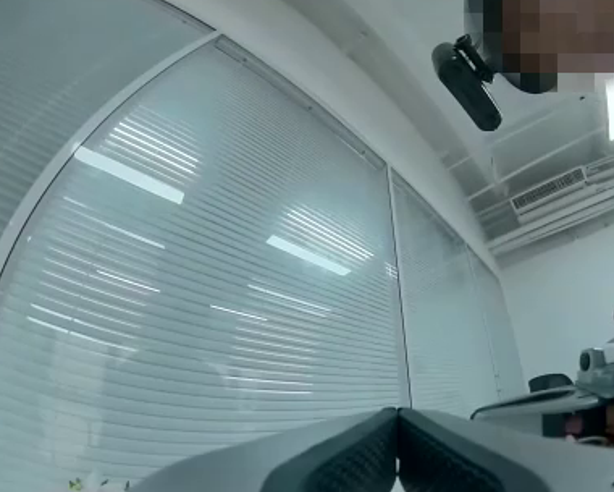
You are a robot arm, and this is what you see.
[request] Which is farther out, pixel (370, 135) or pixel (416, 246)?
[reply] The farther one is pixel (370, 135).
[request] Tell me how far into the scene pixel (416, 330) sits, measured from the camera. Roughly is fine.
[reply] Somewhere near 0.9 m.
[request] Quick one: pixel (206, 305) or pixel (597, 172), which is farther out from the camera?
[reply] Pixel (597, 172) sits farther back.
